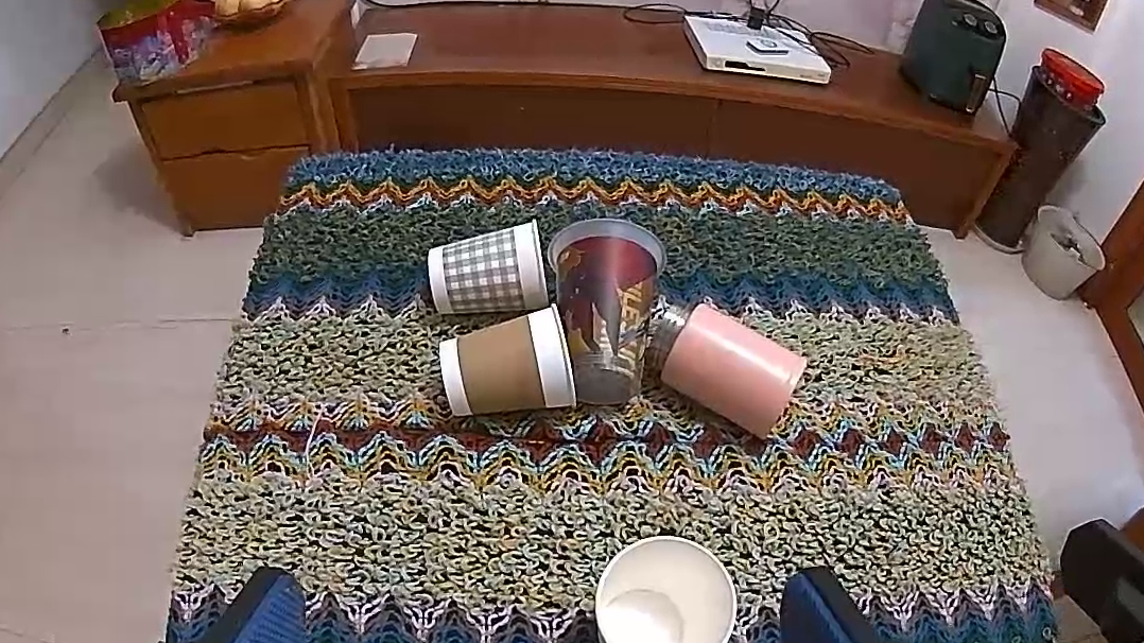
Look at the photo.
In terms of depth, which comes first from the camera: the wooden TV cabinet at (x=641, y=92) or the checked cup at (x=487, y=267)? The checked cup
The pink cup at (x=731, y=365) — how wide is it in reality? Approximately 2.6 in
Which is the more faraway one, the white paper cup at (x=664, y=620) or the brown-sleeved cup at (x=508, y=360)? The brown-sleeved cup
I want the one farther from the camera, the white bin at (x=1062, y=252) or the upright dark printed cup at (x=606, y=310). The white bin
